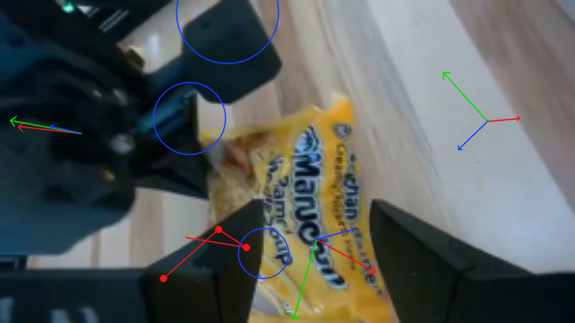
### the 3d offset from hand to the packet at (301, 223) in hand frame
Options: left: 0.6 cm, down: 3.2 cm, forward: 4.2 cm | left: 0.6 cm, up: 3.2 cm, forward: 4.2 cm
left: 0.6 cm, down: 3.2 cm, forward: 4.2 cm

